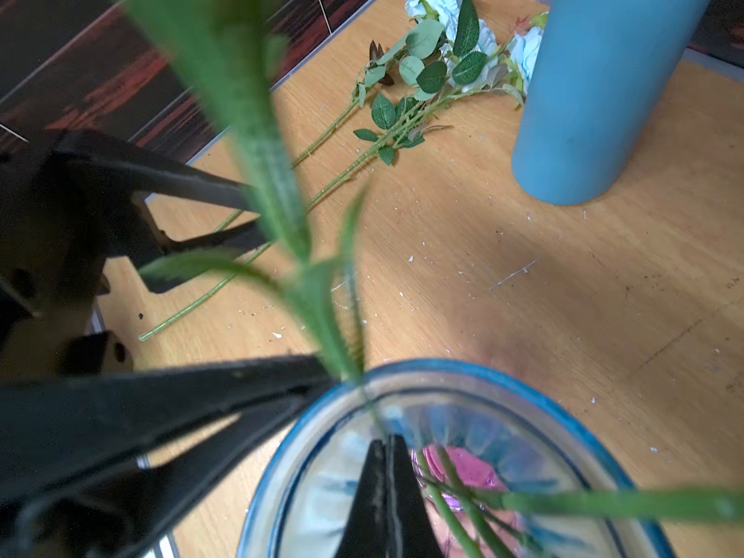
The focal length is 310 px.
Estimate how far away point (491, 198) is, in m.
0.34
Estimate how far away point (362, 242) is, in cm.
36.0
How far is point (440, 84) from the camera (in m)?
0.35
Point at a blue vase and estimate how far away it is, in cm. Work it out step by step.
Pixel: (612, 49)
Endpoints: (538, 56), (649, 113)
Apparent span = √((649 - 538)² + (113 - 56)²) = 125 px
Physical span ≈ 8.6 cm
Depth = focal length × physical span / apparent span = 310 × 8.6 / 125 = 21.3 cm
